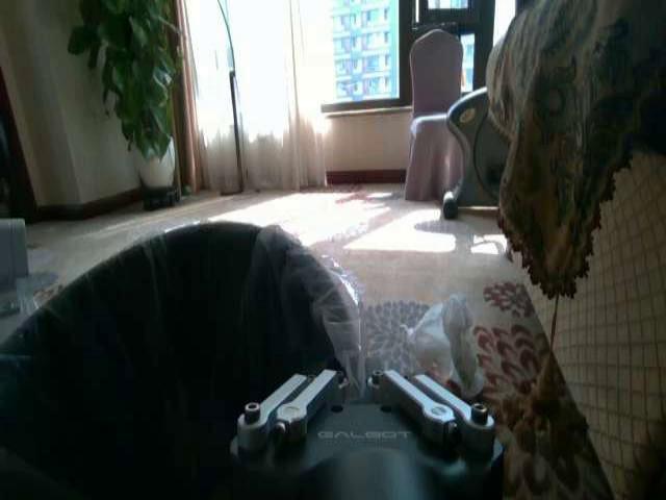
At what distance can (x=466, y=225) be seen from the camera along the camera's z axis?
1.857 m

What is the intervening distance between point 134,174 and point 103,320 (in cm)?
345.7

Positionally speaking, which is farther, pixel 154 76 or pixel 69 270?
pixel 154 76

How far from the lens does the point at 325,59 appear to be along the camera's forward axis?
306.3 centimetres

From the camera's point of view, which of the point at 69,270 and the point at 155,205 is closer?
the point at 69,270

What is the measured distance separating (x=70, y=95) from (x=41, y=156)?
0.460 meters

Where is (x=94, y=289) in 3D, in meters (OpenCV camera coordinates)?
(-0.164, 0.016, 0.230)

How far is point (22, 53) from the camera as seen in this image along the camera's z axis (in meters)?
2.499

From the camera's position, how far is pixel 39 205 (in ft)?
9.037

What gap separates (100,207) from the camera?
9.337ft

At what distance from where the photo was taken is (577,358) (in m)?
0.635

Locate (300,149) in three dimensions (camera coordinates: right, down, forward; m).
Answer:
(-0.316, -0.738, 3.078)

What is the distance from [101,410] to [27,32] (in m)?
3.303

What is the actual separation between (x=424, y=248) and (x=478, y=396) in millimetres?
879

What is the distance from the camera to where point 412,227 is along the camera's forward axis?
1.884m

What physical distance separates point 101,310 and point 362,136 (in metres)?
2.919

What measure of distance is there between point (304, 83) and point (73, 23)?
178.9 centimetres

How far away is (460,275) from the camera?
134.5 cm

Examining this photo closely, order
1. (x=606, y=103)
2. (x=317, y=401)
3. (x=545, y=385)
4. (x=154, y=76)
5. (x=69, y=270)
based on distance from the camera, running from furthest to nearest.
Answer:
1. (x=154, y=76)
2. (x=69, y=270)
3. (x=545, y=385)
4. (x=606, y=103)
5. (x=317, y=401)

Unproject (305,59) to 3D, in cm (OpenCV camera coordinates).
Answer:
(-25.3, -126.6, 288.2)

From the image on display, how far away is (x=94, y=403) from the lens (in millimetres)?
221

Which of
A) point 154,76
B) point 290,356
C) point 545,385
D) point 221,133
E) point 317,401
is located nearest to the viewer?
point 317,401
